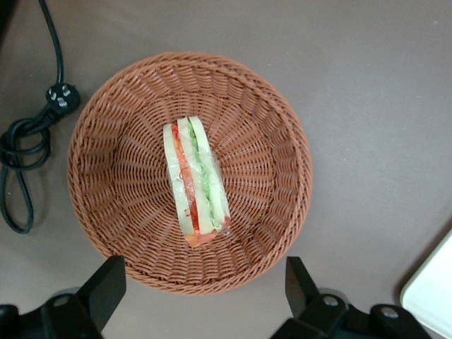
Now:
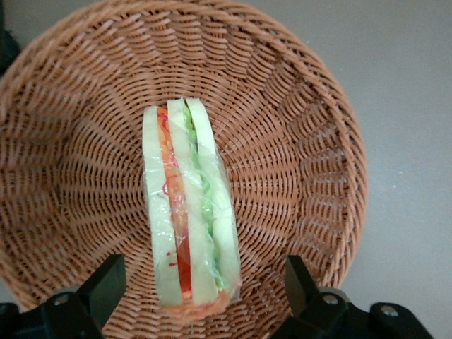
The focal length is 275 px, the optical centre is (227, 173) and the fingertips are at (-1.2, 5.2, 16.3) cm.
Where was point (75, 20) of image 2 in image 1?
[117, 79]
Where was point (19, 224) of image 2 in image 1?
[95, 207]
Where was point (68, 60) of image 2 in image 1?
[113, 102]
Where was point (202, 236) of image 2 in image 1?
[203, 199]
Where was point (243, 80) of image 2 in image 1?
[226, 98]
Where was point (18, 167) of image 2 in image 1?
[90, 171]
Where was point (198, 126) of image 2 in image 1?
[197, 135]
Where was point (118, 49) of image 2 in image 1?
[142, 90]
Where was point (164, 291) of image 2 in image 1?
[184, 228]
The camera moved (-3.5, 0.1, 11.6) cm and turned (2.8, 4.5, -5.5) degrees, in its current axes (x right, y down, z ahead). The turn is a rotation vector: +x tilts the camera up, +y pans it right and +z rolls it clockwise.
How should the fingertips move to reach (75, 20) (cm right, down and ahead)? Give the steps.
Same point in image 1: (117, 79)
Lens distortion: small
Corrected for the turn = (117, 79) rotated by (-2.8, -4.5, 5.5) degrees = (102, 80)
Disparity in y = 80 - 20 = 60 px
Pixels from centre = 80 - 173 = -93 px
Depth = (focal length * move down - pixels from centre * move ahead) / disparity = (275 * 0.1 - (-93) * 11.6) / 60 = (27.5 - (-1078.8)) / 60 = 1106.3 / 60 = 18.4 cm
Right of the camera = (x - centre x) * depth / focal length = (75 - 227) * 18.4 / 275 = -10.2 cm
Down from the camera = (y - centre y) * depth / focal length = (20 - 173) * 18.4 / 275 = -10.2 cm
Offset = (right, down, depth) - fingertips = (-10.2, -10.2, 18.4) - (-1.2, 5.2, 16.3) = (-9.0, -15.4, 2.1) cm
Would the fingertips close on that exact spot? no
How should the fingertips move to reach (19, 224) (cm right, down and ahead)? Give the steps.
Same point in image 1: (95, 207)
Lens distortion: small
Corrected for the turn = (95, 207) rotated by (-2.8, -4.5, 5.5) degrees = (63, 208)
Disparity in x = 63 - 19 = 44 px
Pixels from centre = 63 - 227 = -164 px
Depth = (focal length * move right - pixels from centre * move ahead) / disparity = (275 * (-3.5) - (-164) * 11.6) / 44 = (-962.5 - (-1902.4)) / 44 = 939.9 / 44 = 21.4 cm
Right of the camera: about -16.4 cm
Down from the camera: about 4.0 cm
Offset = (right, down, depth) - fingertips = (-16.4, 4.0, 21.4) - (-1.2, 5.2, 16.3) = (-15.2, -1.2, 5.1) cm
Would the fingertips close on that exact spot? no
